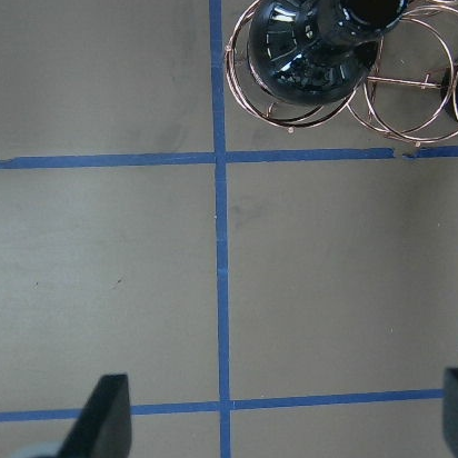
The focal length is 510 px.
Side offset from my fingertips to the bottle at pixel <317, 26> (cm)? right by 2.0 cm
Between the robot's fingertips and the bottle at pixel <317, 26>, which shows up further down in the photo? the robot's fingertips
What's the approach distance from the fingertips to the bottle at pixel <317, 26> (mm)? 82 mm
